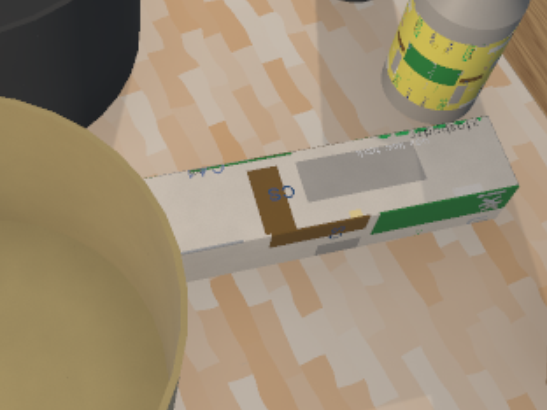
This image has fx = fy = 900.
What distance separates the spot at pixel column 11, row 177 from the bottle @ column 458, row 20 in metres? 0.239
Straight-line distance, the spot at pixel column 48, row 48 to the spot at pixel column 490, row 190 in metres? 0.238
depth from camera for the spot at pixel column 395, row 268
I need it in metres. 0.496
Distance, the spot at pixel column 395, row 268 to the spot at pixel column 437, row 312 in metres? 0.033
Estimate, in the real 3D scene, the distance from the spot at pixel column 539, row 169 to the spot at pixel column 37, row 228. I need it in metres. 0.292
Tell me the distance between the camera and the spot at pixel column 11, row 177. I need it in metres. 0.437
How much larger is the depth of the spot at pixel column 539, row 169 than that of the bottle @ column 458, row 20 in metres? 0.073
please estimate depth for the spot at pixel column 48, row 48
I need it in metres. 0.427
